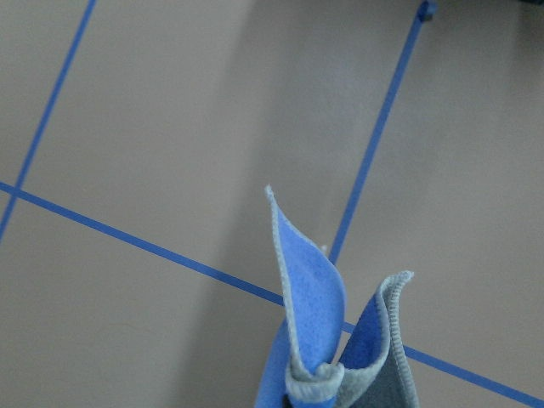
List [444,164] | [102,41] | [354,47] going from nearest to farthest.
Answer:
[444,164] → [354,47] → [102,41]

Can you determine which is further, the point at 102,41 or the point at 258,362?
the point at 102,41

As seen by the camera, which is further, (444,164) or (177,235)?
(177,235)

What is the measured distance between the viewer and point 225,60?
1.562 ft

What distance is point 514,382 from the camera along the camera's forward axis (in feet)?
1.291

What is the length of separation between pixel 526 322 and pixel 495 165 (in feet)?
0.538

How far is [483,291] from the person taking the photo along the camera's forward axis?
16.01 inches

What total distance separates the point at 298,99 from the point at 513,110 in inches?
9.13

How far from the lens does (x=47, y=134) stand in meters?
0.503

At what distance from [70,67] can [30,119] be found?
8.5cm

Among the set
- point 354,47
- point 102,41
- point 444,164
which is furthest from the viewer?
point 102,41

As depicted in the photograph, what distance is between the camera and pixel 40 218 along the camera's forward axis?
0.492 m

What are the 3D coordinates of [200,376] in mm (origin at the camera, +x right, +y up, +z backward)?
(-82, -196, -441)

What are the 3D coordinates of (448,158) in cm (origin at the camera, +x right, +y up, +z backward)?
(18.9, 4.8, -42.5)

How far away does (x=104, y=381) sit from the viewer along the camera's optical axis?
0.457 meters

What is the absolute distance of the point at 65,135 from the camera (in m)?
0.499

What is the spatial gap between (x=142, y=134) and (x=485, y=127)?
0.394 meters

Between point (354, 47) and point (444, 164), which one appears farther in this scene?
point (354, 47)

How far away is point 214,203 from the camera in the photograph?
1.508ft

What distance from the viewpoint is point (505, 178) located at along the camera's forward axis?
41.4 cm

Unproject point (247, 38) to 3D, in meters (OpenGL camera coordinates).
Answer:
(-0.030, 0.198, -0.475)

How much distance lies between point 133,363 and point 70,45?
0.408 metres

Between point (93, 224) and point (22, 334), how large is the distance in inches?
6.31
